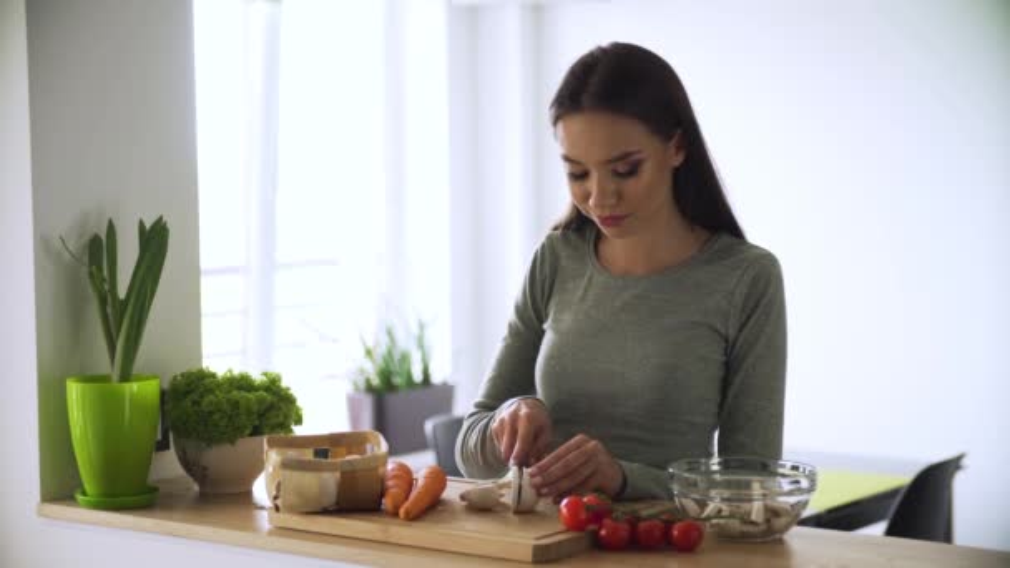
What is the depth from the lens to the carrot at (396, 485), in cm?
192.9
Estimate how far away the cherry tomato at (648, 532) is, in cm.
174.8
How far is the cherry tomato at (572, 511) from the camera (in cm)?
176.4
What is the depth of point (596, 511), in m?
1.785
